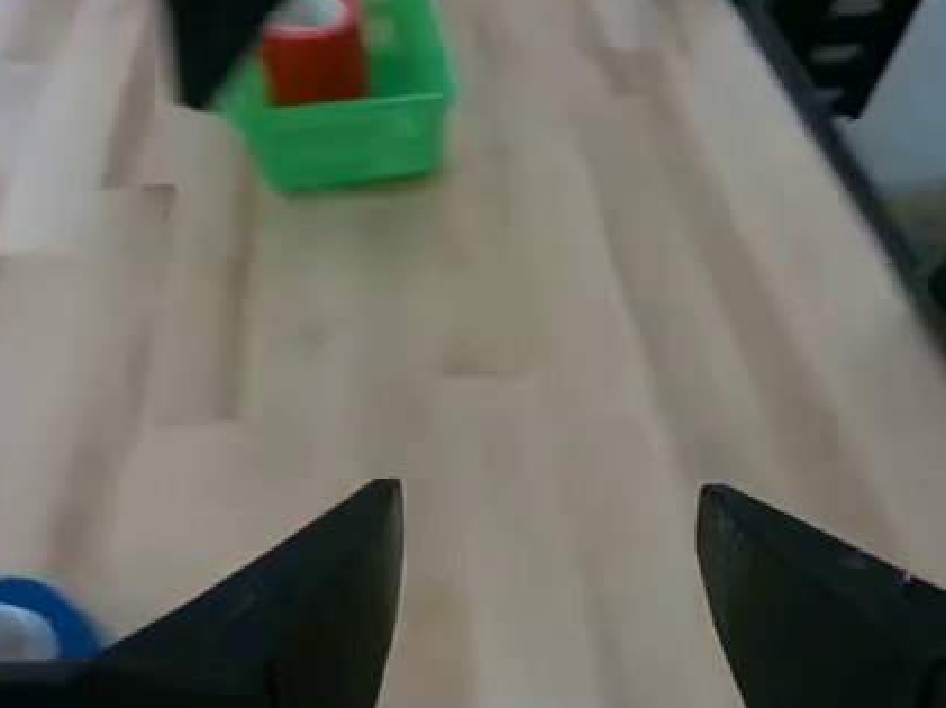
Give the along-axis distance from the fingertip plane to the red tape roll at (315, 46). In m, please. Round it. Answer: It's 0.33 metres.
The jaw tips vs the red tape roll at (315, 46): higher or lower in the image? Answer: In the image, the jaw tips appear lower than the red tape roll at (315, 46).
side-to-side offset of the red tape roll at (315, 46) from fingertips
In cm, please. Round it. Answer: Close to 10 centimetres to the left.
